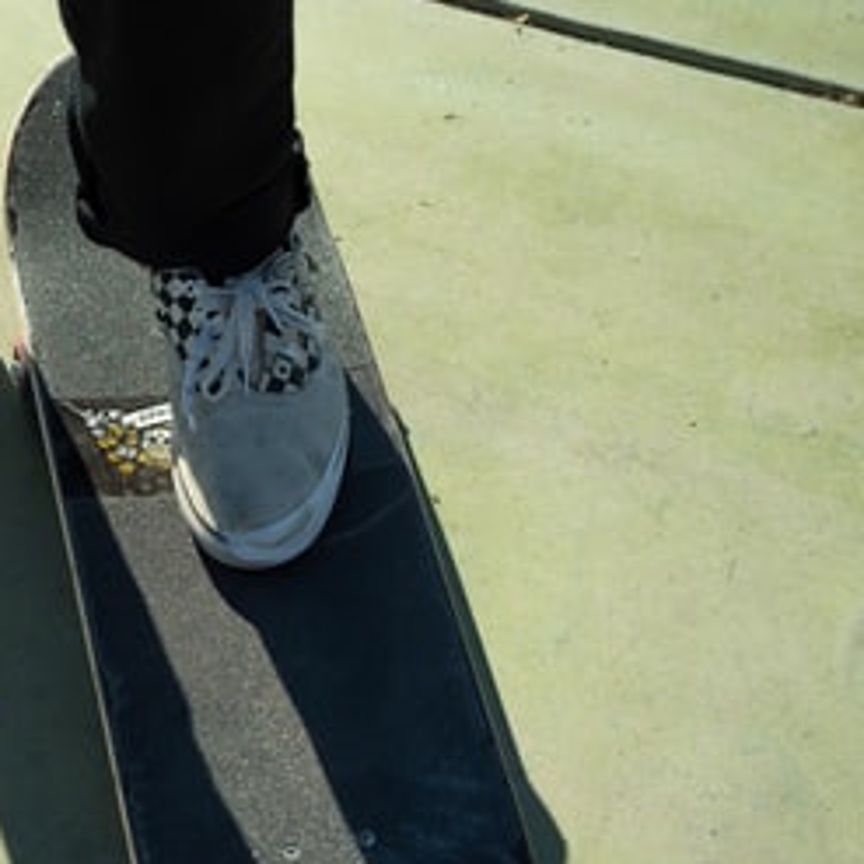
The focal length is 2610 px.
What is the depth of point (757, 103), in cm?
167.0
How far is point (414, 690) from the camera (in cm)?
136.3
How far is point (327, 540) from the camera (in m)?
1.418
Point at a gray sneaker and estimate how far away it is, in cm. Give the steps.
Pixel: (253, 407)
Endpoints: (243, 274), (264, 568)
Span in pixels = sqrt((264 - 243)**2 + (568 - 274)**2) = 295 px
Physical span ~ 16.0 cm
Distance = focal length * physical span / span in pixels = 2610 * 16.0 / 295 = 141.6 cm
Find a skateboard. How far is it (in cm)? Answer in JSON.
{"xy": [302, 788], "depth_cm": 133.9}
